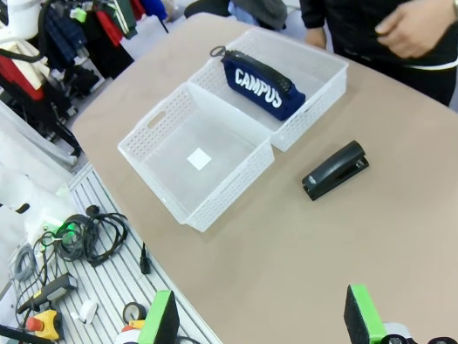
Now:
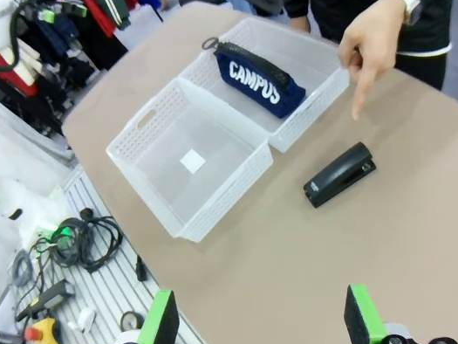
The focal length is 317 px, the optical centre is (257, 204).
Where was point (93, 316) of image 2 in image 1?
[95, 308]
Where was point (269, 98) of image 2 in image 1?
[271, 102]
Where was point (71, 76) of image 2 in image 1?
[76, 83]
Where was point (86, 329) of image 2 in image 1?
[88, 320]
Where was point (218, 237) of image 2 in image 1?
[222, 228]
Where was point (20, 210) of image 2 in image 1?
[27, 205]
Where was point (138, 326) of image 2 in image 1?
[140, 319]
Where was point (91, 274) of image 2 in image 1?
[94, 268]
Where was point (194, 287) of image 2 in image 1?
[198, 274]
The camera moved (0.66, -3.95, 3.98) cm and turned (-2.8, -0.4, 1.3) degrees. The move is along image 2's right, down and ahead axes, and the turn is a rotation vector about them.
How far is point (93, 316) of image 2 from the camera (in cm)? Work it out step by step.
In image 1: (95, 308)
Lens distortion: too large to triangulate
Estimated depth: about 69.7 cm
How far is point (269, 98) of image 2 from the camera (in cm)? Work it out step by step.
In image 1: (271, 102)
Lens distortion: too large to triangulate
Estimated depth: about 57.5 cm
